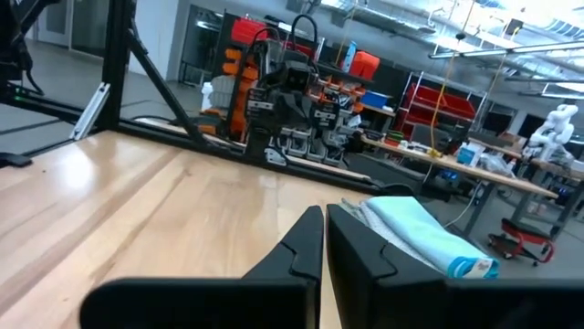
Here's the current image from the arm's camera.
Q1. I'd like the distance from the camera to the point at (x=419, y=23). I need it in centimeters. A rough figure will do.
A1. 470

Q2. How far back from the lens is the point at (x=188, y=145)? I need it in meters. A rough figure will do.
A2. 0.73

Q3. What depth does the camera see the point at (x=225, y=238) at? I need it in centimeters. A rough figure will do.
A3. 43

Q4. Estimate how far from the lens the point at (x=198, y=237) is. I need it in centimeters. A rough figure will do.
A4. 41

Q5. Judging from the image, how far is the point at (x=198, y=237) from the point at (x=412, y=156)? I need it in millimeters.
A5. 2226

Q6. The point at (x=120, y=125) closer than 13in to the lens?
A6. No.

